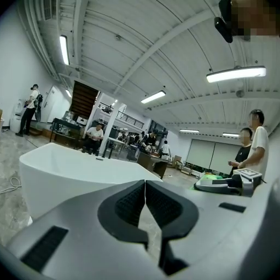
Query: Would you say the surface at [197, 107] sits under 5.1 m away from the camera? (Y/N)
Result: Y.
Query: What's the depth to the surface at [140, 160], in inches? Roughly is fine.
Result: I'd estimate 87 in.
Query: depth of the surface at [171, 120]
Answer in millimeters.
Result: I'd say 4915 mm.
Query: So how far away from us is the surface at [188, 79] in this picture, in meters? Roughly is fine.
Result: Somewhere near 1.72 m.
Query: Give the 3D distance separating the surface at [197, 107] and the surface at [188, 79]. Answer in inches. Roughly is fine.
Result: 55 in
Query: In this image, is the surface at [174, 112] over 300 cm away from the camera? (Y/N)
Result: Y.
